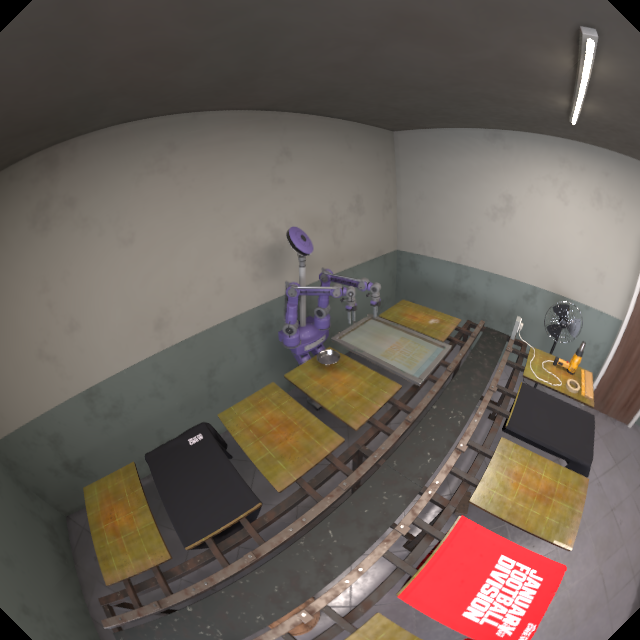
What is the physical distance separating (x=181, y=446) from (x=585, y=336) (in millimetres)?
3667

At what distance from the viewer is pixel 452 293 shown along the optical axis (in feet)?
9.692

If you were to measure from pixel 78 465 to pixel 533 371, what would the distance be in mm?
3564

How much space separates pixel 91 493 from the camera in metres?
0.750

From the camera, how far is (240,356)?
2.174 m

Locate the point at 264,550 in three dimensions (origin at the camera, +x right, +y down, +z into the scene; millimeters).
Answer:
(-206, 857, 679)

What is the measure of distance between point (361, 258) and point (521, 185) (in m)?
1.990

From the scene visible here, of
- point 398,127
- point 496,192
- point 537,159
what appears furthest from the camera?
point 398,127

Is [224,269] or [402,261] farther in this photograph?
[402,261]

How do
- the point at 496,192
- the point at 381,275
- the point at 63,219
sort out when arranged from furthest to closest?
1. the point at 381,275
2. the point at 496,192
3. the point at 63,219

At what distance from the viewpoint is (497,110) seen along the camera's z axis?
46.19 inches

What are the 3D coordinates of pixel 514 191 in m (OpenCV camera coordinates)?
(1.968, -1.300, 1.875)

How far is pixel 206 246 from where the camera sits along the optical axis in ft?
5.460

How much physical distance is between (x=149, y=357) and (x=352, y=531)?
66.56 inches

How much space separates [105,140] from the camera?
2.958 feet

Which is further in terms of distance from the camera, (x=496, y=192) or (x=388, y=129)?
(x=388, y=129)

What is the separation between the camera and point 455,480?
1.620 metres

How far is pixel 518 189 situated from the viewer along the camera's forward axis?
183.2 cm

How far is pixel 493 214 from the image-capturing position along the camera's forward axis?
216.6 cm

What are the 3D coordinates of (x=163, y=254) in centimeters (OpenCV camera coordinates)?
(-103.8, -43.4, 146.6)

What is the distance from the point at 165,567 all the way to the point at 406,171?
4.601 m

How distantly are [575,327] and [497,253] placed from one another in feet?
3.854

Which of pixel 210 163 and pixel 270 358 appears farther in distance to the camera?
pixel 270 358
